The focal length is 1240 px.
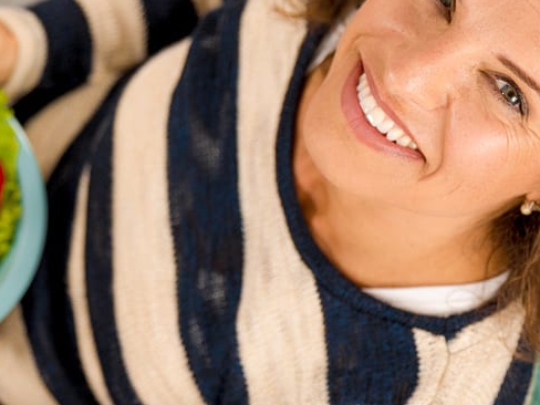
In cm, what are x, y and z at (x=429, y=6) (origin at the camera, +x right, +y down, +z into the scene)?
(12, -15, 95)

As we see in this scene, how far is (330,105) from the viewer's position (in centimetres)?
96

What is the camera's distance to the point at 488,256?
3.53ft

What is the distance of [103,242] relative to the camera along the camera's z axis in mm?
1139

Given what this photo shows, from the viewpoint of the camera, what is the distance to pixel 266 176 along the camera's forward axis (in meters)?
1.07

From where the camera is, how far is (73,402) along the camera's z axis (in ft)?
3.84

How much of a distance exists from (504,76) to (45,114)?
1.83 ft

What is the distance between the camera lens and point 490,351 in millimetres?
1044

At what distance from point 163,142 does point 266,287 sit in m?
0.17

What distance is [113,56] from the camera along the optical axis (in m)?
1.28

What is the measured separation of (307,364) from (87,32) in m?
0.42

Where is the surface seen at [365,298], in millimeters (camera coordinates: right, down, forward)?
(75, 77, 1029)

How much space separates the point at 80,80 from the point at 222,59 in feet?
0.70

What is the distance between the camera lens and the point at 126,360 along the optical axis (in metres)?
1.11

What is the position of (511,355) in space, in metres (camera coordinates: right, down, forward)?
(0.19, 0.12, 1.06)

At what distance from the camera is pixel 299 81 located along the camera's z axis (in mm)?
1094
